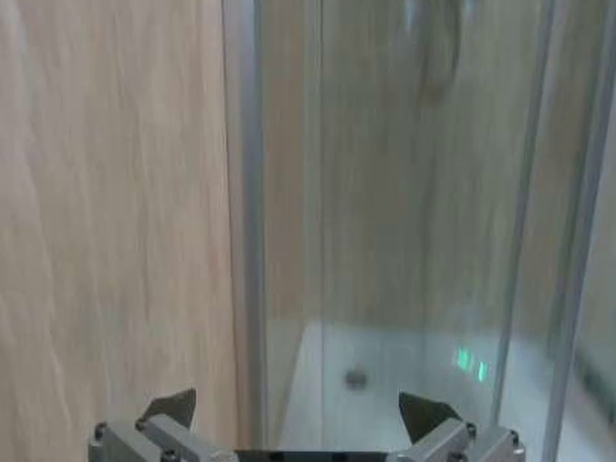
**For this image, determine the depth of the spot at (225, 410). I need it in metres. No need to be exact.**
about 0.59 metres

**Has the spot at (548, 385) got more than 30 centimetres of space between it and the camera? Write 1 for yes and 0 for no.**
1

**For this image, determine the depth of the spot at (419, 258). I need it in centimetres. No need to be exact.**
about 61 centimetres

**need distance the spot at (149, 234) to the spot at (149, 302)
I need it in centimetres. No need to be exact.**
about 4 centimetres

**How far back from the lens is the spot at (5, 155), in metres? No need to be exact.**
about 0.21 metres

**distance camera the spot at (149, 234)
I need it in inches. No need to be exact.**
about 14 inches

